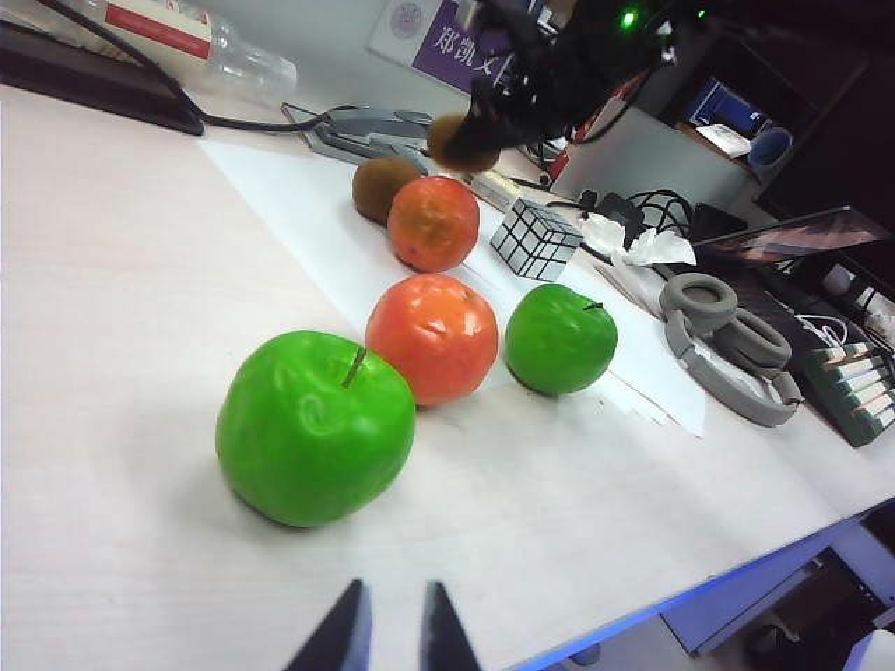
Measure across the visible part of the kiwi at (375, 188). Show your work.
True span ≈ 5.9 cm
Edge pixels: (359, 212), (399, 157)
Span in pixels = sqrt((399 - 359)^2 + (212 - 157)^2) = 68 px
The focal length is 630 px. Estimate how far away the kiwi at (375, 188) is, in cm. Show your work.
Depth = focal length * true span / span in pixels = 630 * 5.9 / 68 = 54.7 cm
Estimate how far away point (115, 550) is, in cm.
22.6
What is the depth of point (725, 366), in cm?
71.0
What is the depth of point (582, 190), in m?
1.033
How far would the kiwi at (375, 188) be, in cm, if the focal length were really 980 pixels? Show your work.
Depth = focal length * true span / span in pixels = 980 * 5.9 / 68 = 85.0 cm
